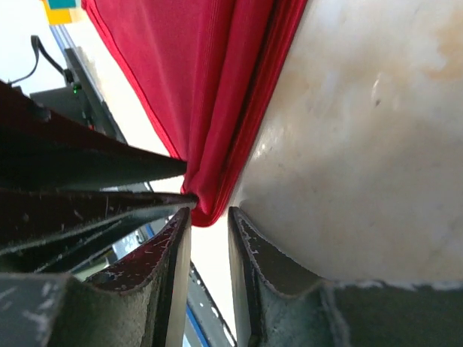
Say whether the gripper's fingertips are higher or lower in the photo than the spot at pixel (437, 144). Lower.
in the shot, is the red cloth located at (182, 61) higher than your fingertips Yes.
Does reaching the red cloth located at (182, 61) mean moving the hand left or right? Left.
